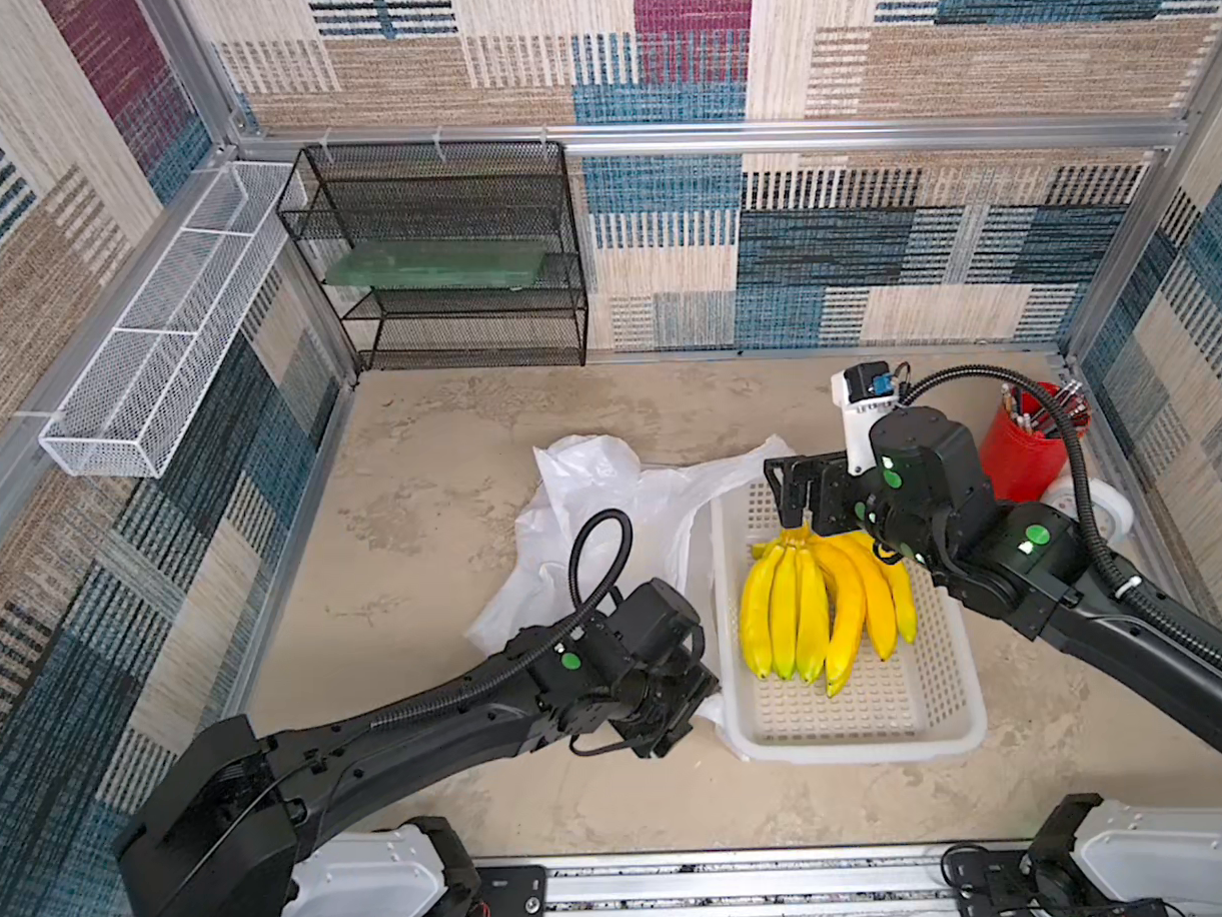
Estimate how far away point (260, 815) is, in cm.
41.8
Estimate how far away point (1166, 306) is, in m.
1.048
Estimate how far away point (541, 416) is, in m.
1.170
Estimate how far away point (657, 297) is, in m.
1.195
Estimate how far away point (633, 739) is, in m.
0.721
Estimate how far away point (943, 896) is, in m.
0.770
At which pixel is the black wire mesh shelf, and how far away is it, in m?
(432, 265), 0.958 m
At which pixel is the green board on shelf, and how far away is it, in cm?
(367, 265), 100.9 cm
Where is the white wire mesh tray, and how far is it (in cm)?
(189, 334), 72.2 cm
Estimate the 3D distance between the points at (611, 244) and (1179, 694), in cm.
88.5
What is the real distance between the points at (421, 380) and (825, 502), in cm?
79.9
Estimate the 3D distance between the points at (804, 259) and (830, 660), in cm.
59.4
